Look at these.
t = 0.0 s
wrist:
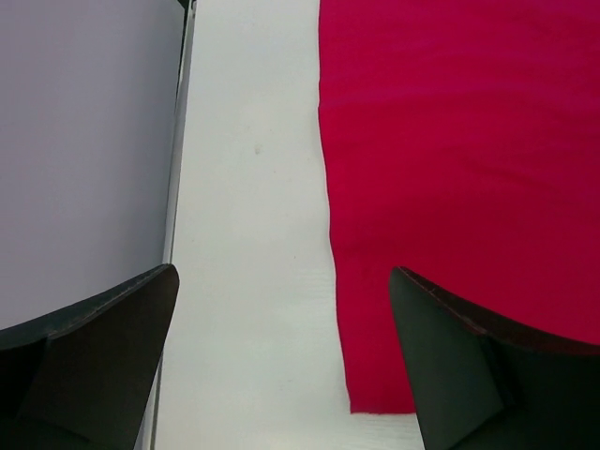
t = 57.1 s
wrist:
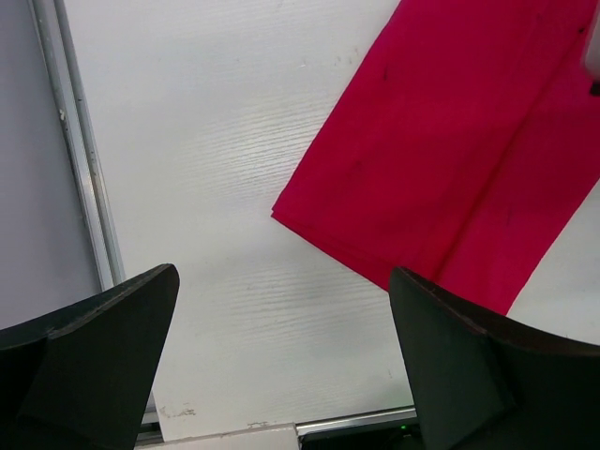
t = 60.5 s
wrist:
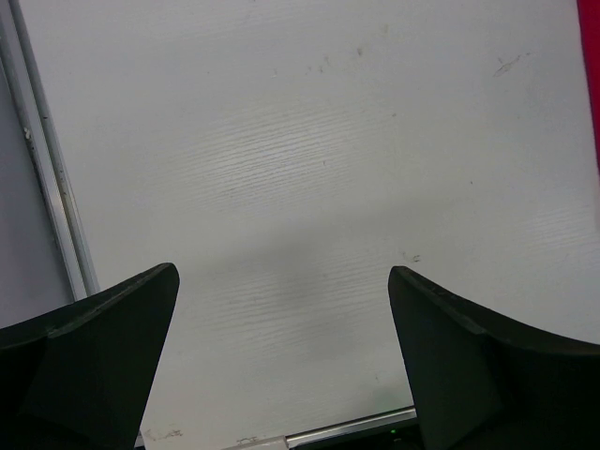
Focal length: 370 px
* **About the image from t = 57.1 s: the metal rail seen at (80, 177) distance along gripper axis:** 18.0 cm
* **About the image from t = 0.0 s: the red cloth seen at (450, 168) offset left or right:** right by 12.4 cm
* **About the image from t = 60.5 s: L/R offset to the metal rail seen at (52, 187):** left by 21.6 cm
